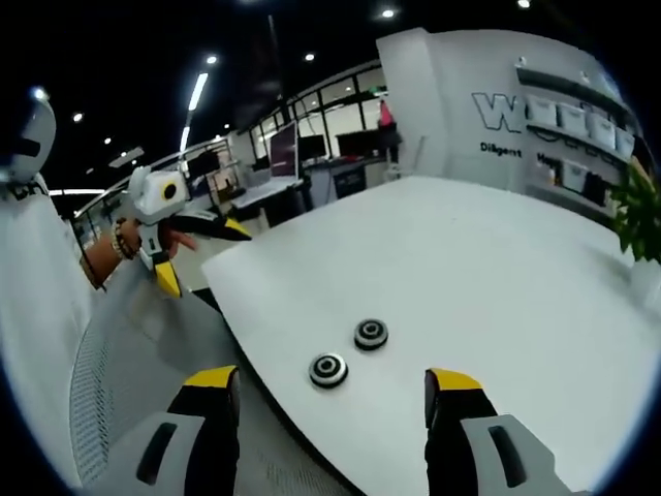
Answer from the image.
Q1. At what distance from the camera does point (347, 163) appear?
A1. Around 2.140 m.

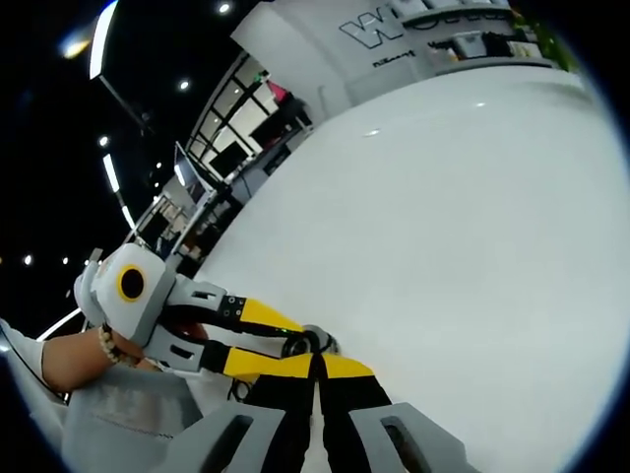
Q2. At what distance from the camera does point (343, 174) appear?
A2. Around 0.339 m.

